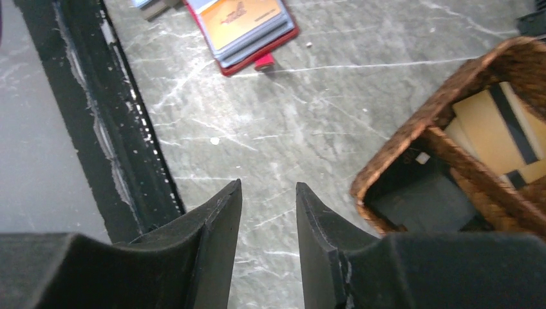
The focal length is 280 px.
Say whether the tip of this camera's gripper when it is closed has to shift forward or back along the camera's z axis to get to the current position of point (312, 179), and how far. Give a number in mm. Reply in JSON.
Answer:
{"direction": "forward", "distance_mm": 177}

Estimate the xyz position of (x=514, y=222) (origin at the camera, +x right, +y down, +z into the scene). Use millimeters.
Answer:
(242, 71, 283)

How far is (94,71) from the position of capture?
1.247 feet

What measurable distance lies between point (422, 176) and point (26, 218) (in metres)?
0.549

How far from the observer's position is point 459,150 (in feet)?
0.732

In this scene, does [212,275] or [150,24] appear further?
[150,24]

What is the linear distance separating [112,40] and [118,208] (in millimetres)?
228

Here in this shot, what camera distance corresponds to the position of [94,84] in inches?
14.99

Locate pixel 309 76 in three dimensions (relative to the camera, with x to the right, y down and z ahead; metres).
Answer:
(0.036, -0.089, 0.322)

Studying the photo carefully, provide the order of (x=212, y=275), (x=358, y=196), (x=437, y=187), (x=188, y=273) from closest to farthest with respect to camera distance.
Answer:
(x=188, y=273)
(x=212, y=275)
(x=358, y=196)
(x=437, y=187)

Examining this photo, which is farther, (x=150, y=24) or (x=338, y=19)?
(x=150, y=24)

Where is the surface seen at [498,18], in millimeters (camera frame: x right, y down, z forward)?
(225, -137, 282)

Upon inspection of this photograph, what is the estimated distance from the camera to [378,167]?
0.808 feet

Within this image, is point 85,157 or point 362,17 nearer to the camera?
point 362,17

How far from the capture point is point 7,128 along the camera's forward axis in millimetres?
413

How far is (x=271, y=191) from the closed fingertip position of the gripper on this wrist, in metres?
0.190

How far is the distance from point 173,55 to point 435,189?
349 millimetres

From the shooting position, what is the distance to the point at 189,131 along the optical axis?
1.168 ft

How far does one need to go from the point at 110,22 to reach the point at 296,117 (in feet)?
0.940

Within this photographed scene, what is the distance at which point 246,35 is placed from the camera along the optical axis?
31.4 cm

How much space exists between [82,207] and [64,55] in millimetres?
215

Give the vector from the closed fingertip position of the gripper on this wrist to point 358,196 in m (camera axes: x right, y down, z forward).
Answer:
(0.076, 0.018, 0.092)

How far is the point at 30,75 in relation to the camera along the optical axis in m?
0.400

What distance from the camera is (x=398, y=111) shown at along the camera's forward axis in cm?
30.4

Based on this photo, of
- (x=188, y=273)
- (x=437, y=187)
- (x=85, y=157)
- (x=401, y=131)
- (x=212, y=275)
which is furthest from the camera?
(x=85, y=157)

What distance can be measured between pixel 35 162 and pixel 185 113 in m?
0.252

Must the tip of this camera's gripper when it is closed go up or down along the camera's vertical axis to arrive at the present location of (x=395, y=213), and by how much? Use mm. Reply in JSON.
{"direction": "down", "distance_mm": 47}
